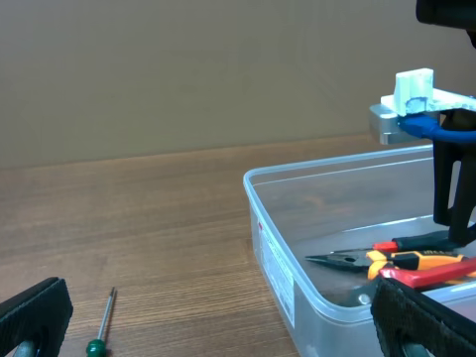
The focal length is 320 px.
<question>Tell me the gap between the fingertips and the container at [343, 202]. Answer in cm.</question>
<answer>31</answer>
